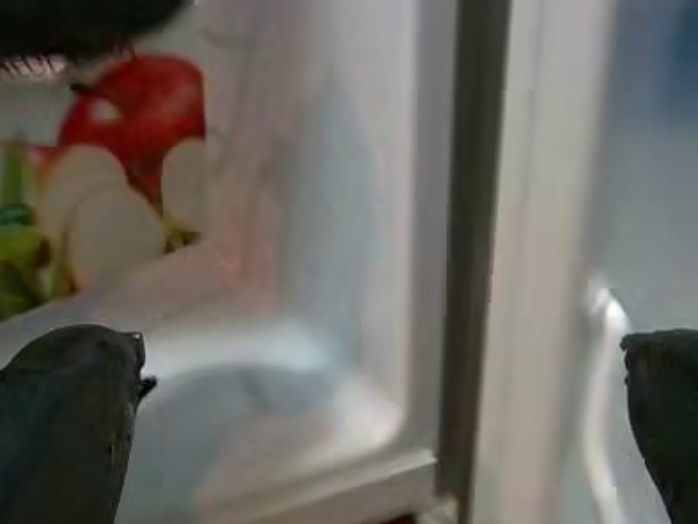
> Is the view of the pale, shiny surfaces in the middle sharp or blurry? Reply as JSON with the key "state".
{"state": "blurry"}
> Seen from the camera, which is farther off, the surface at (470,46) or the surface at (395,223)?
surface at (395,223)
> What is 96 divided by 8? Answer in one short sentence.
96 divided by 8 is 12.
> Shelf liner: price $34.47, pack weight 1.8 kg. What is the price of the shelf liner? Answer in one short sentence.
The shelf liner costs $34.47.
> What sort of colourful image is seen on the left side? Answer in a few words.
Red, white and green produce
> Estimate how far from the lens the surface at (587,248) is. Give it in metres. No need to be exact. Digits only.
0.15
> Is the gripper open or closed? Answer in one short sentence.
The gripper is open.
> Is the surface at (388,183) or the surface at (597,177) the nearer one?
surface at (597,177)
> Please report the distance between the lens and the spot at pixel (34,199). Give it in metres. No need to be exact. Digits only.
0.20
